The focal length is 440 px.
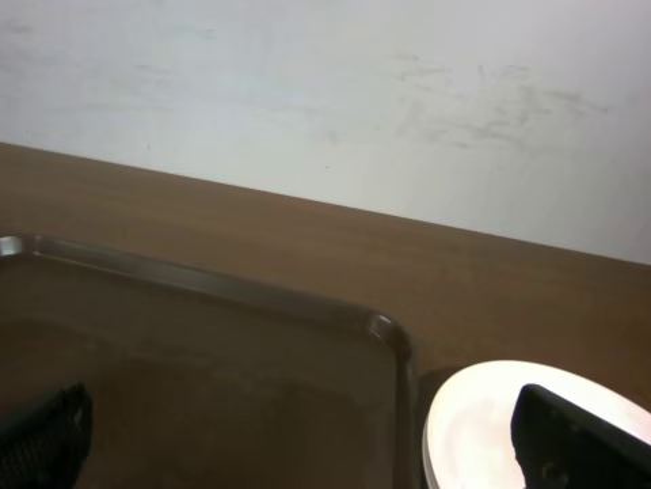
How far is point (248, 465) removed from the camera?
0.858 ft

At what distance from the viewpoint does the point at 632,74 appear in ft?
1.688

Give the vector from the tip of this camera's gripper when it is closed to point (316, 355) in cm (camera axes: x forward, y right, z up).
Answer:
(26.0, -0.2, -5.4)

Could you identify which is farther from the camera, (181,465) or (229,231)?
(229,231)

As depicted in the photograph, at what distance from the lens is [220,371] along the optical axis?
1.061 ft

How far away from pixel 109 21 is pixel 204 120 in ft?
0.572

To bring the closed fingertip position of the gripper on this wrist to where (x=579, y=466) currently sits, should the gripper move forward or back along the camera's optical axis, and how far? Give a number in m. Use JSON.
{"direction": "back", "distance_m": 0.019}

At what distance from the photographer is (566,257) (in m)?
0.598

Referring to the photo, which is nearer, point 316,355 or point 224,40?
point 316,355

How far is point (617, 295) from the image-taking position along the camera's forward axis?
20.81 inches

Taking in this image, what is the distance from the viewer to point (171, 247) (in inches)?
18.34

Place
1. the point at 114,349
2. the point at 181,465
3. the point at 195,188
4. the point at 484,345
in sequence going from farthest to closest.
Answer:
the point at 195,188 → the point at 484,345 → the point at 114,349 → the point at 181,465

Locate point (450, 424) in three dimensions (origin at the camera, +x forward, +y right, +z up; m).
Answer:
(0.292, 0.082, -0.117)

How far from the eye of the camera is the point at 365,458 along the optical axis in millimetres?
279

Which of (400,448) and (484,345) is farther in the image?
(484,345)

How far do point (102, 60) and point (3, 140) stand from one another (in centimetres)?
23.1

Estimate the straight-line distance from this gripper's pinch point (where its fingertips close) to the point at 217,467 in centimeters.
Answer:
19.8

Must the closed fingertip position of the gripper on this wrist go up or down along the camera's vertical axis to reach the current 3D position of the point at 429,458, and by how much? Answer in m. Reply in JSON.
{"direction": "down", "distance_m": 0.090}

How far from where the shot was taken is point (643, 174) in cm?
56.3

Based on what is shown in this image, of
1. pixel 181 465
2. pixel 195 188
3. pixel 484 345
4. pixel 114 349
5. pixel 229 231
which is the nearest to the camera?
pixel 181 465

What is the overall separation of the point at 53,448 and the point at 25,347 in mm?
293

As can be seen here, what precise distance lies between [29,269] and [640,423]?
505 millimetres

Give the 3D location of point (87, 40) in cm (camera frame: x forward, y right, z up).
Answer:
(57.5, -32.4, 27.8)

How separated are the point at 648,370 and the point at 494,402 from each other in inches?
7.73

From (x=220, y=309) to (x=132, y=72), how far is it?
39.5 cm

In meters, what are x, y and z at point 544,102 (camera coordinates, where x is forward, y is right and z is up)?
(0.540, 0.262, 0.170)

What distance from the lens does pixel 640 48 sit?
1.649 ft
